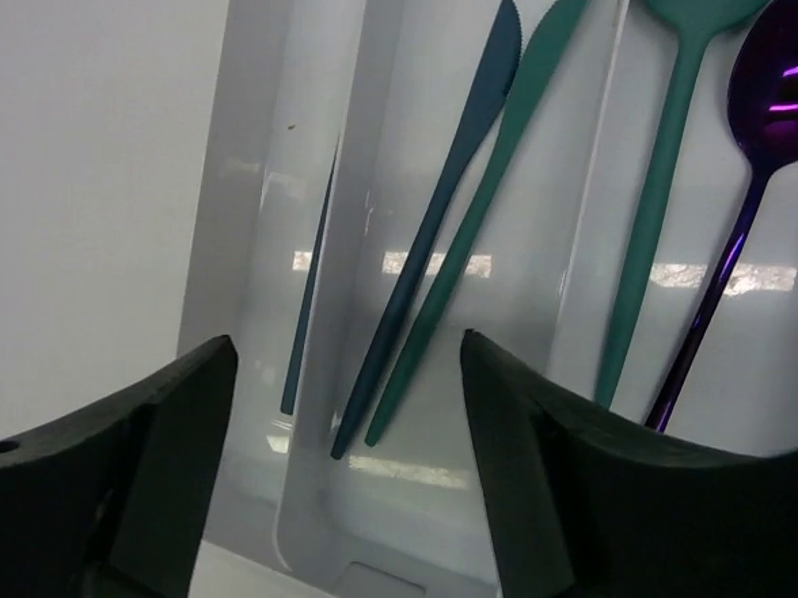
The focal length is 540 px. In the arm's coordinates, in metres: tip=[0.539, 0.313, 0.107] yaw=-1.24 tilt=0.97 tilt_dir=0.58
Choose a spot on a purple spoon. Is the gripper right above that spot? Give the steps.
Purple spoon: at (763, 86)
Where the gripper would land: (411, 333)
Error right in the picture ≈ 0.116 m
Error up in the picture ≈ 0.075 m
Picture right, in the arm's axes = (cos(yaw), sin(yaw)) = (cos(-1.24), sin(-1.24)) = (0.325, -0.946)
Picture up, in the arm's axes = (-sin(yaw), cos(yaw)) = (0.946, 0.325)
Move = error right × picture right + error up × picture up = 0.116 × (0.325, -0.946) + 0.075 × (0.946, 0.325) = (0.109, -0.085) m
Target = tip + move = (0.539, 0.313) + (0.109, -0.085) = (0.648, 0.228) m
Length of the move = √(0.109² + (-0.085)²) = 0.138 m
Lined up (within 0.02 m)? 0.138 ≥ 0.02, so no
